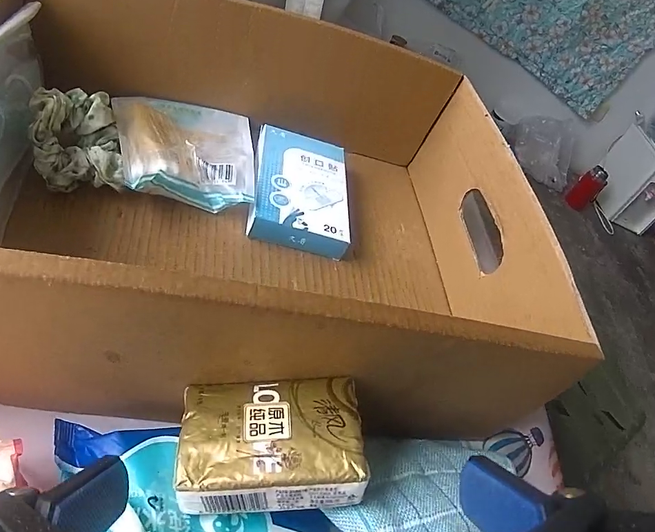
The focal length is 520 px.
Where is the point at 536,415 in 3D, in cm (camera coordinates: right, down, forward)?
(16.6, 11.2, 36.7)

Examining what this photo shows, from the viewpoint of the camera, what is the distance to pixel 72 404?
0.228 metres

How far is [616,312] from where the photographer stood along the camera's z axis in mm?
1497

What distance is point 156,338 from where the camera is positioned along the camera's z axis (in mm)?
189

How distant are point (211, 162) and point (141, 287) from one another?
0.216 meters

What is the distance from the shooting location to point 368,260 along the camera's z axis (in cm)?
39.4

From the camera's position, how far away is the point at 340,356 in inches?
8.40

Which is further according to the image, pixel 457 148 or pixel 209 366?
pixel 457 148

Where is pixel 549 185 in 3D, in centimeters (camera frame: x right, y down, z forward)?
(83.4, -32.5, 180.7)

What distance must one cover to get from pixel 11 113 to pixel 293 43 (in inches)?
8.72

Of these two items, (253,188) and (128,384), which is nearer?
(128,384)

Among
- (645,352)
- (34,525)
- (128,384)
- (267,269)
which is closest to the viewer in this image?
(34,525)

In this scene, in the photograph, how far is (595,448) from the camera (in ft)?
2.137

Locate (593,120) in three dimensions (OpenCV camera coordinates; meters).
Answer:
(1.057, -0.609, 1.807)

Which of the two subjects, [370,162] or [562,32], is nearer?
[370,162]

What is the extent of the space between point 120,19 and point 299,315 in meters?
0.306

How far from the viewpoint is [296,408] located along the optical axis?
0.205 metres

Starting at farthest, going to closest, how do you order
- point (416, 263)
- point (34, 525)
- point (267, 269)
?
point (416, 263), point (267, 269), point (34, 525)

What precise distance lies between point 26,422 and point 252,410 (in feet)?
0.422

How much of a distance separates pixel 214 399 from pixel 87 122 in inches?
9.20

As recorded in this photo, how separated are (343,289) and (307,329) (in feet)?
0.558

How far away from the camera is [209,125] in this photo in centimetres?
41.0

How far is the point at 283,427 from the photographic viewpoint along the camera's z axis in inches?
7.75
